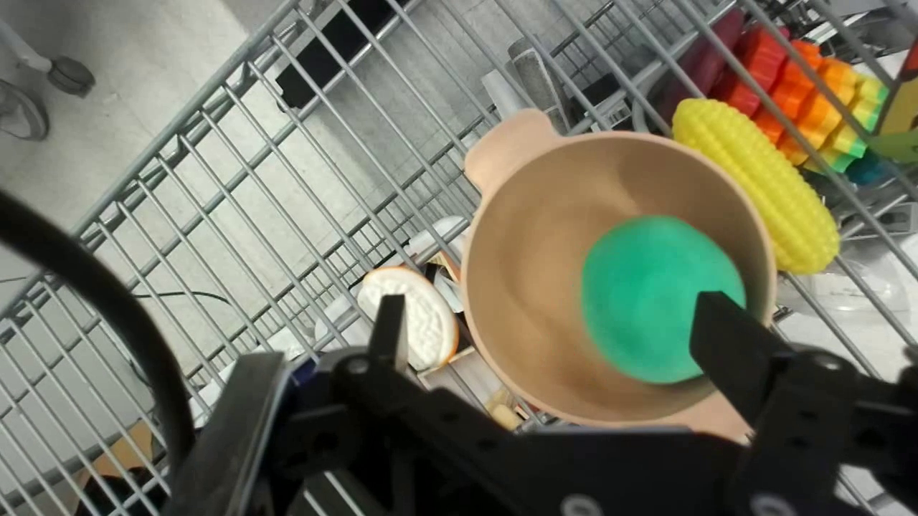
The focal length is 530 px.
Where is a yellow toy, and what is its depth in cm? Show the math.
Pixel: (756, 183)
Edges: (691, 98), (825, 266)
Span in pixels = √((825 - 691)² + (266 - 98)²) = 215 px
Real span ≈ 9.0 cm
Distance from the camera = focal length · real span / span in pixels = 530 · 9.0 / 215 = 22.2 cm
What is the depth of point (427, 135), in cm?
98.5
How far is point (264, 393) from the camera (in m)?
0.10
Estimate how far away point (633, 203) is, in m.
0.23
